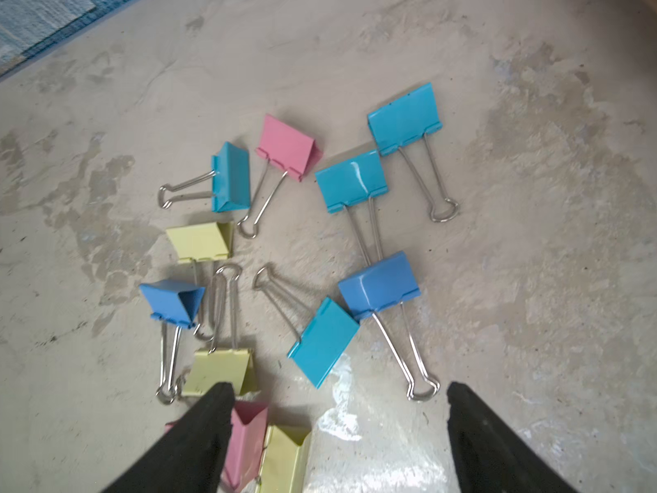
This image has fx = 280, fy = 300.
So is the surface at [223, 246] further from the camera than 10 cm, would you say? yes
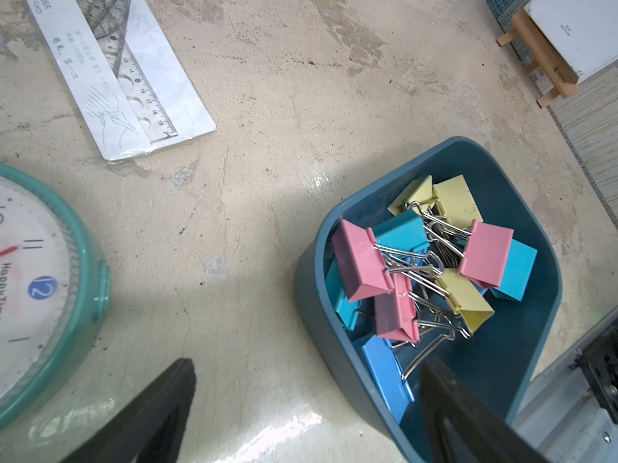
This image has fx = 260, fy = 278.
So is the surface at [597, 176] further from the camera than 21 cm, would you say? yes
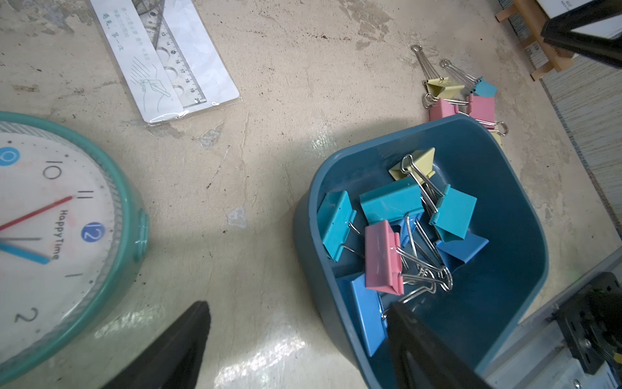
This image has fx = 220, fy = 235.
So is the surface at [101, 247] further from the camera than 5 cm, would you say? yes
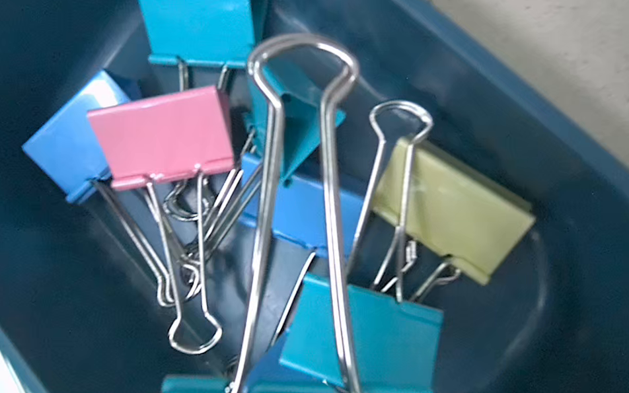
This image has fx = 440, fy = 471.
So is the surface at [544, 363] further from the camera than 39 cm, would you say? no
